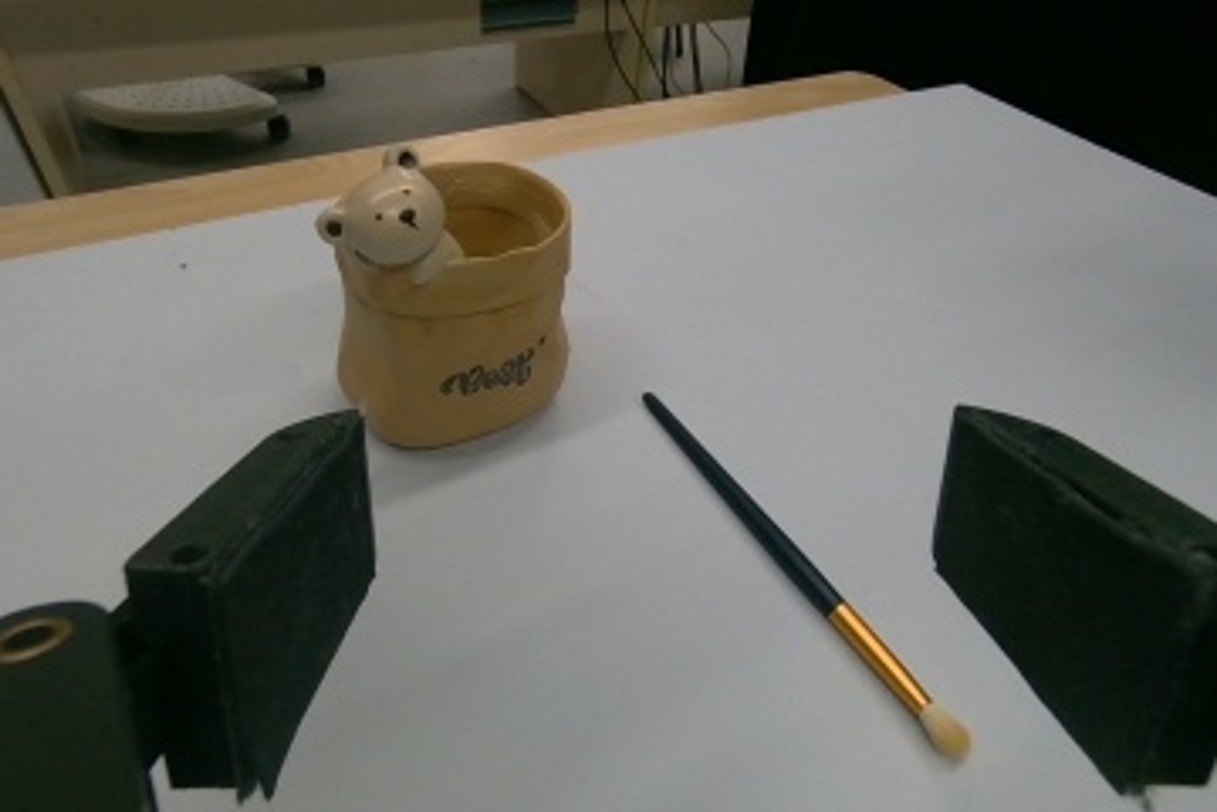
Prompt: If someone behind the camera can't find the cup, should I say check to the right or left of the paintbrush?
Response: Left

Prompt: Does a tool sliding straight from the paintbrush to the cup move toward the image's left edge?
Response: Yes

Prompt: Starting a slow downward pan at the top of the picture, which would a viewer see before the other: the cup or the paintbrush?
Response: The cup

